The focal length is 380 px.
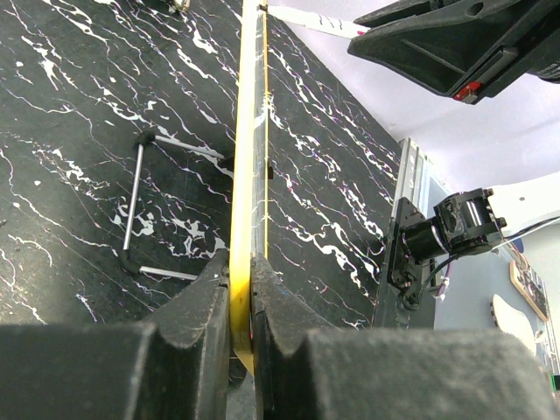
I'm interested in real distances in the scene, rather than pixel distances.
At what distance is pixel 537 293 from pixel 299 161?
2.582ft

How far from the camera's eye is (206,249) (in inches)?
15.39

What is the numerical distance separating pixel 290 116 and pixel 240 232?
0.500 metres

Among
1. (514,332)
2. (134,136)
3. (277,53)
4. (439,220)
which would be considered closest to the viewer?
(134,136)

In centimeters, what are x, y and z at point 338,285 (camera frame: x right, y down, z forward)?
(7.5, 10.0, 50.7)

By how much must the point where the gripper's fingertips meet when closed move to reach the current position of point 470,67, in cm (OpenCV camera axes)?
(14.2, -11.4, 11.5)

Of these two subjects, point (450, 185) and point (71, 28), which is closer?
point (71, 28)

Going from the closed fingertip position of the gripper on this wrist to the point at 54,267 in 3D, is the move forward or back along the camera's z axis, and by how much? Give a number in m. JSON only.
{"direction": "forward", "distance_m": 0.138}

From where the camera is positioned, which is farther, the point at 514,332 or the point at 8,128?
the point at 514,332

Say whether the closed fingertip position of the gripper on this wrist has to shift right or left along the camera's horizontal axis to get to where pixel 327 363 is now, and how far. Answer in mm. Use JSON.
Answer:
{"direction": "right", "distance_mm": 20}

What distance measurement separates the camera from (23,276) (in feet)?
0.884

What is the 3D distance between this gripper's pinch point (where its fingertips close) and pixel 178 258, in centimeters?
23.5

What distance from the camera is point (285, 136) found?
22.26 inches

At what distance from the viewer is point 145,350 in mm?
32

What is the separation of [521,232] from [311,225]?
0.296 metres

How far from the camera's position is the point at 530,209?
528mm

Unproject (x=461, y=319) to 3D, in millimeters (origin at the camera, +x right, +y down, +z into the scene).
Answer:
(316, 193, 688)

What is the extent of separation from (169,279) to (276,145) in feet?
0.876

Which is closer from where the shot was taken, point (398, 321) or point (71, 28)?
point (71, 28)

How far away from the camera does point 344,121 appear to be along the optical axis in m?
0.704

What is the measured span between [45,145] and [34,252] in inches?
3.99

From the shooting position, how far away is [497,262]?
35.54 inches

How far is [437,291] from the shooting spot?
2.193 ft

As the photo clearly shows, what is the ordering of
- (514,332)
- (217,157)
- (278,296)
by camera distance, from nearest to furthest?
(278,296) < (217,157) < (514,332)

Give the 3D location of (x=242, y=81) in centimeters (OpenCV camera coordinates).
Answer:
(-1.5, -5.2, 15.2)

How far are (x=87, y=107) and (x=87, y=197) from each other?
101 millimetres

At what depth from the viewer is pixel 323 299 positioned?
478mm
